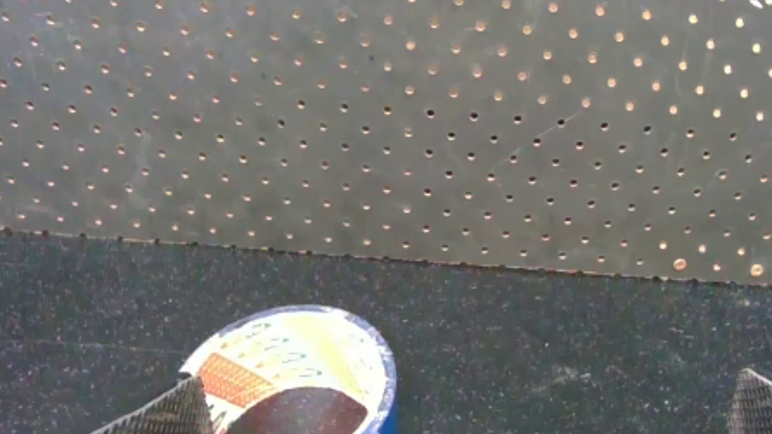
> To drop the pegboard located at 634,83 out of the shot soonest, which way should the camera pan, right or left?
Left
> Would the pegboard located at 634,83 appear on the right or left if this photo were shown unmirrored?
Right
